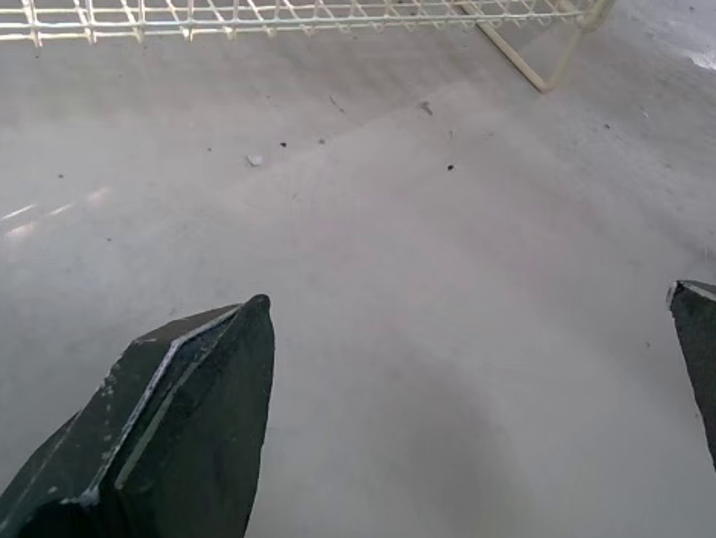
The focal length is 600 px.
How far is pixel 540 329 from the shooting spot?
164 millimetres

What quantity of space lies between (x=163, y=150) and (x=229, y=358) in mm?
111

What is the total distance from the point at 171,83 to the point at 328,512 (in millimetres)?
140

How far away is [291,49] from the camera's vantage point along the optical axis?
22.3cm

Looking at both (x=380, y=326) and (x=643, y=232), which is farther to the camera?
(x=643, y=232)

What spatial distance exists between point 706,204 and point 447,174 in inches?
4.51

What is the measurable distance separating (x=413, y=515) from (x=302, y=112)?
5.25 inches

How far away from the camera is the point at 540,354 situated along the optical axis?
0.158 metres

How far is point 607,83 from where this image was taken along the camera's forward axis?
27.3 centimetres

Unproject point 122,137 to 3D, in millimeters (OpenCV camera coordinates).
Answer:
(-65, -36, 173)

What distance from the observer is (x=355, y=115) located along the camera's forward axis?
0.209 metres

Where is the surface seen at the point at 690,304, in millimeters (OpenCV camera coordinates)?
(53, 6, 91)

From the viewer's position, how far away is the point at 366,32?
9.66 inches

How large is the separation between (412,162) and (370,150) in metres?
0.014

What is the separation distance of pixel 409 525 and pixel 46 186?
119mm

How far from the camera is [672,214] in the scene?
221 millimetres

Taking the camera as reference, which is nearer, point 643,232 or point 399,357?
point 399,357

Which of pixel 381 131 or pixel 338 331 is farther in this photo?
pixel 381 131

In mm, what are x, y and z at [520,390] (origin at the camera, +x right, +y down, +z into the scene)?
(41, 31, 148)

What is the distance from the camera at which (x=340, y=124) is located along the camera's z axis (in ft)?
0.667

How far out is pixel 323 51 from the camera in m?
0.229
